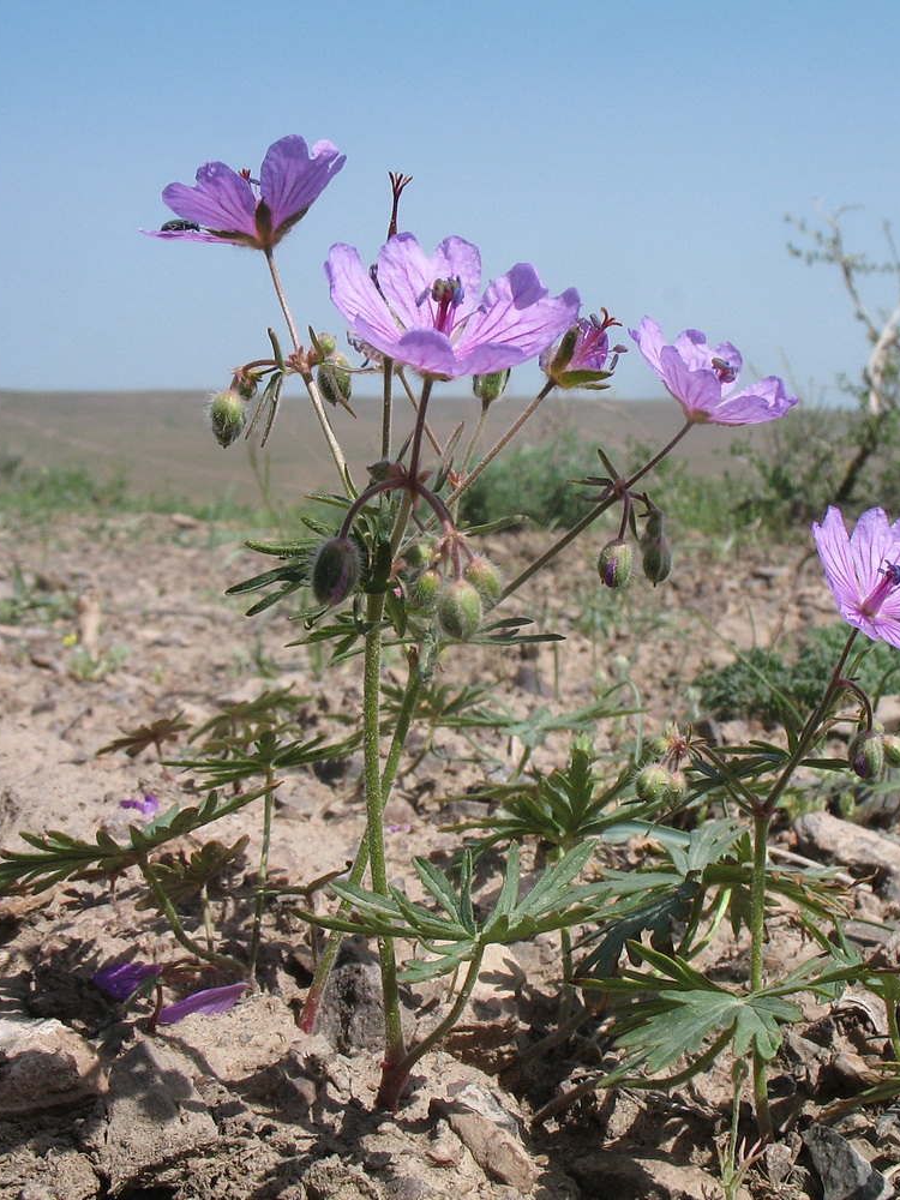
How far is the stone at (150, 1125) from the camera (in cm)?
21.7
